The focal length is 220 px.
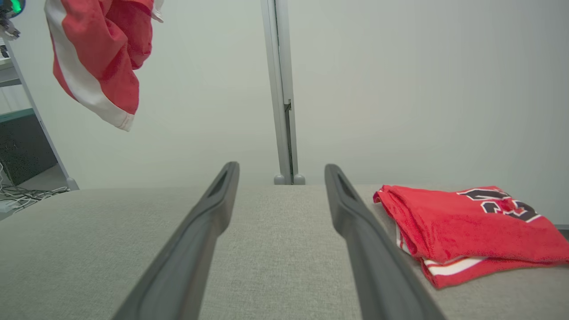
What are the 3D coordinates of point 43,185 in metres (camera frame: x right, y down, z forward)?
(-1.691, 0.202, 1.457)

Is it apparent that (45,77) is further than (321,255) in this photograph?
Yes

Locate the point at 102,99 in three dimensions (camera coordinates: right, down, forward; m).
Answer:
(-0.228, -0.073, 0.269)

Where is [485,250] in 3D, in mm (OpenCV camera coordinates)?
(230, 106, 234)

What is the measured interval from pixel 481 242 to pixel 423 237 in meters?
0.07

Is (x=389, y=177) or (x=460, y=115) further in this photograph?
(x=389, y=177)

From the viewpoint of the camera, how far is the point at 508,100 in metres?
0.55

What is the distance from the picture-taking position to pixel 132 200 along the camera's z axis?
462 millimetres

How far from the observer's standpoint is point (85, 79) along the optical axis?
254 millimetres

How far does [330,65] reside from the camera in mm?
598

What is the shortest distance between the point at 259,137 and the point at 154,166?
0.45 metres

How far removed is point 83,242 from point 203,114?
0.48 metres

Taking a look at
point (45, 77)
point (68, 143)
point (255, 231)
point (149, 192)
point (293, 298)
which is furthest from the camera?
point (68, 143)

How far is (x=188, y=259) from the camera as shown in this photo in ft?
0.20

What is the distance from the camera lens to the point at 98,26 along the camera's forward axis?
227 mm

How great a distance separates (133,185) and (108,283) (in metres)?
0.76

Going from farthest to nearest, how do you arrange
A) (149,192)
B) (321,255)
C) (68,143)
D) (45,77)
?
(68,143) > (45,77) > (149,192) > (321,255)

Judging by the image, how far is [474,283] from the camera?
0.22 metres

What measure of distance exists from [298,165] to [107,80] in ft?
1.84

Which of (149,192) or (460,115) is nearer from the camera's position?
(149,192)

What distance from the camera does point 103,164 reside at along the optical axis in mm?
882

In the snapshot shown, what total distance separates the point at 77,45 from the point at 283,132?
526 millimetres

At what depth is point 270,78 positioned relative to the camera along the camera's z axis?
0.64 metres
